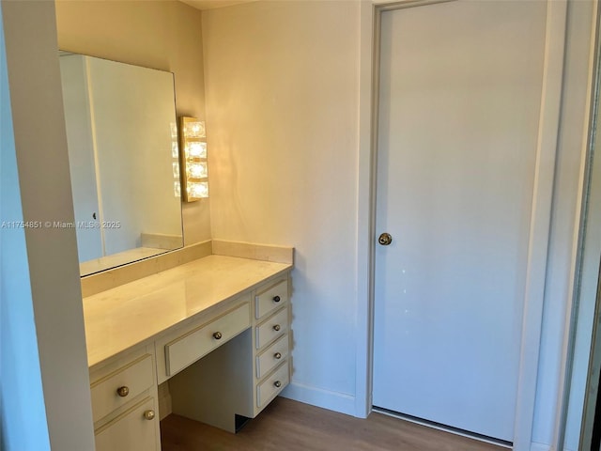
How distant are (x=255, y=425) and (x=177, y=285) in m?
0.91

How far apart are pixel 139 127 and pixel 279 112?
28.4 inches

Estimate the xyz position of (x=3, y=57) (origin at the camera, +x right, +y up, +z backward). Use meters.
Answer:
(-0.59, 0.33, -0.86)

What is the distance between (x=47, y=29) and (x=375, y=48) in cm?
156

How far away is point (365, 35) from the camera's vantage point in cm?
209

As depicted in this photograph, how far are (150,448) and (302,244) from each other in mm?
1219

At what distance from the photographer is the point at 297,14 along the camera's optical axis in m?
2.23

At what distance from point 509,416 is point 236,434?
1380mm

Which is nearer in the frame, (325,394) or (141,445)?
(141,445)

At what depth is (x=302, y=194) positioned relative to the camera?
2.37 meters

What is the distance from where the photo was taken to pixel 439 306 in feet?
7.26

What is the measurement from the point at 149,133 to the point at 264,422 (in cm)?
165

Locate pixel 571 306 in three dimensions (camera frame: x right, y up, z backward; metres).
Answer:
(1.16, -0.35, -1.87)

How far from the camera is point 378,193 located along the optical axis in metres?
2.26

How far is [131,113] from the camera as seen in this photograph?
2.12 m

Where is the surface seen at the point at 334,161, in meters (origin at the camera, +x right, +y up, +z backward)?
(0.18, 0.33, -2.27)

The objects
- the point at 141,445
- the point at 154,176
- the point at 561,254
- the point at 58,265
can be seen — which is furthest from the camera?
the point at 154,176

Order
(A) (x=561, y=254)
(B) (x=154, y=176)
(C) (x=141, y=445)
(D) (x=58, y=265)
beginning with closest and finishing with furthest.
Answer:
(D) (x=58, y=265) → (C) (x=141, y=445) → (A) (x=561, y=254) → (B) (x=154, y=176)

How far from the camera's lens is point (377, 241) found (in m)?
2.30

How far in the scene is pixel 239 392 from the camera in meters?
2.21

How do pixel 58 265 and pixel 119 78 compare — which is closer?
pixel 58 265

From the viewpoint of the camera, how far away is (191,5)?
2383 millimetres

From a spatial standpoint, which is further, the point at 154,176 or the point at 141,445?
the point at 154,176
